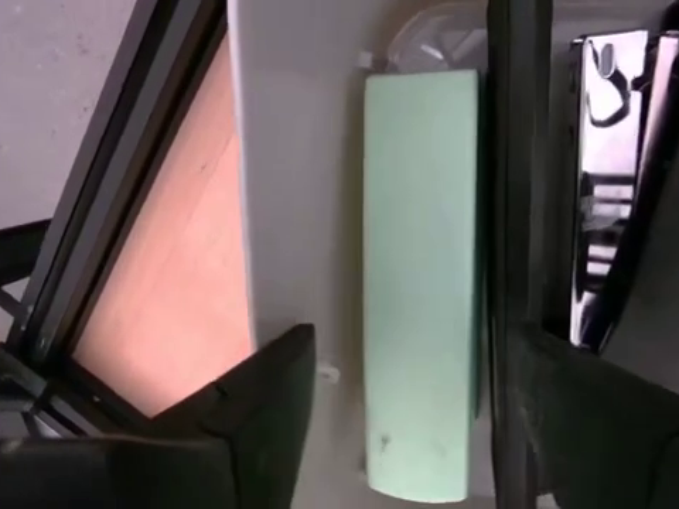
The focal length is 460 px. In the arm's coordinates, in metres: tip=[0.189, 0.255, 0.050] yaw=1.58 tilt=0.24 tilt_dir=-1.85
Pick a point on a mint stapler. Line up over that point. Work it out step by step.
Mint stapler: at (420, 269)
Spot straight below the gripper: (411, 334)
Offset right in the image ≈ 0.001 m
Offset up in the image ≈ 0.016 m
Image right, in the arm's axes = (cos(yaw), sin(yaw)) = (cos(1.58), sin(1.58)) = (-0.009, 1.000)
Image up, in the arm's axes = (-sin(yaw), cos(yaw)) = (-1.000, -0.009)
Move = offset right * image right + offset up * image up = 0.001 * (-0.009, 1.000) + 0.016 * (-1.000, -0.009) = (-0.016, 0.001) m
Goal = tip + move = (0.189, 0.255) + (-0.016, 0.001) = (0.173, 0.256) m
Length of the move = sqrt((-0.016)^2 + 0.001^2) = 0.016 m
Lined up to begin with (within 0.02 m)? 0.016 < 0.02, so yes
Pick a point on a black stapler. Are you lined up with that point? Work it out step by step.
Black stapler: at (647, 212)
Spot straight below the gripper: (411, 334)
Offset right in the image ≈ 0.053 m
Offset up in the image ≈ 0.029 m
Image right, in the arm's axes = (cos(yaw), sin(yaw)) = (cos(1.58), sin(1.58)) = (-0.009, 1.000)
Image up, in the arm's axes = (-sin(yaw), cos(yaw)) = (-1.000, -0.009)
Move = offset right * image right + offset up * image up = 0.053 * (-0.009, 1.000) + 0.029 * (-1.000, -0.009) = (-0.029, 0.053) m
Goal = tip + move = (0.189, 0.255) + (-0.029, 0.053) = (0.160, 0.308) m
Length of the move = sqrt((-0.029)^2 + 0.053^2) = 0.060 m
Lined up (within 0.02 m)? 0.060 >= 0.02, so no
